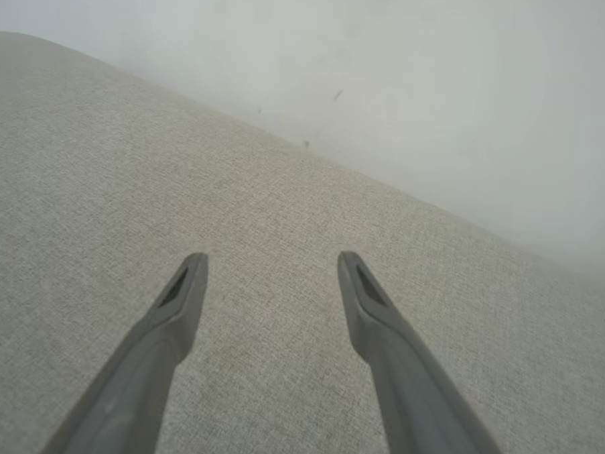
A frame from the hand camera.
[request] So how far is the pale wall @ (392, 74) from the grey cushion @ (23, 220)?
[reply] ~0.395 metres
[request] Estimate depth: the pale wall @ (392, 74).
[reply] ~0.402 metres
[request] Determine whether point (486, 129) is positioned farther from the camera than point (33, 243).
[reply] yep
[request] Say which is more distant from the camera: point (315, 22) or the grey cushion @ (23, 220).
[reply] point (315, 22)
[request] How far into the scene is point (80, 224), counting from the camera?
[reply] ~0.201 metres
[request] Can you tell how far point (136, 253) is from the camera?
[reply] ~0.195 metres
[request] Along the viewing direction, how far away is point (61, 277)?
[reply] ~0.174 metres
